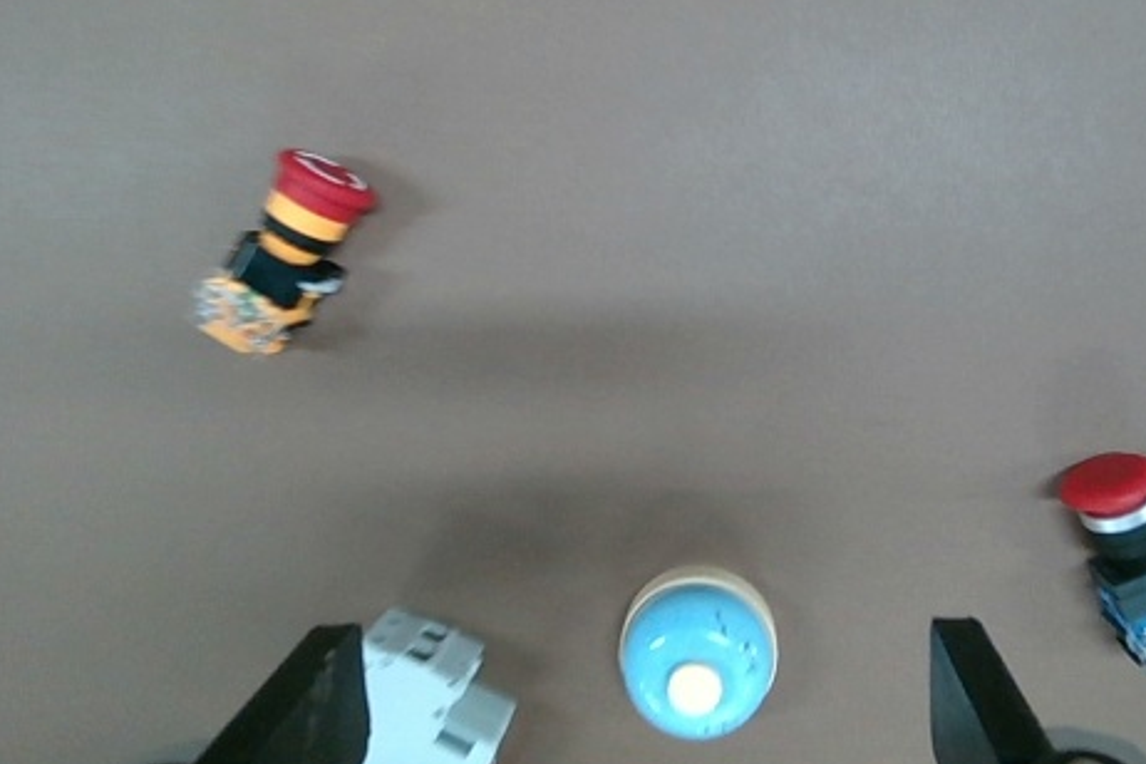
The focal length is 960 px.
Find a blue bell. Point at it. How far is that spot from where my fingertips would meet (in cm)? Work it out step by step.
Where the fingertips would meet: pixel (646, 638), depth ≈ 16.4 cm
Blue bell: pixel (700, 653), depth ≈ 36.3 cm
Ahead = object depth - fingertip depth = 36.3 - 16.4 = 19.9 cm
Right of the fingertips ≈ 0.7 cm
Down from the fingertips ≈ 7.8 cm
Total distance = √(ahead² + right² + down²) = √(19.9² + 0.7² + 7.8²) = 21.4 cm
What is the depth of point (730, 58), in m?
0.38
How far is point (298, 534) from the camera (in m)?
0.40
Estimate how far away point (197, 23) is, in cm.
38.3
